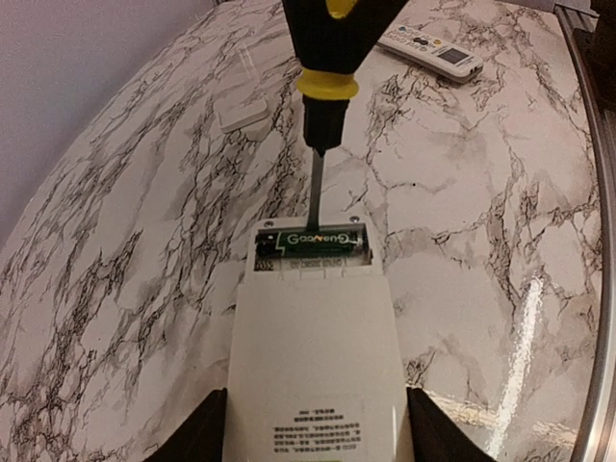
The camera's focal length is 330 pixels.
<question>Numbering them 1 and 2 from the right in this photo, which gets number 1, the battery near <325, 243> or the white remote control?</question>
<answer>the white remote control</answer>
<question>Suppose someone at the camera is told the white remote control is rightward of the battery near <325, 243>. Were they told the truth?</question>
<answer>yes</answer>
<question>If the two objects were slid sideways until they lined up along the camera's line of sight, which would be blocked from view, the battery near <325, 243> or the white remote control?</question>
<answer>the white remote control</answer>
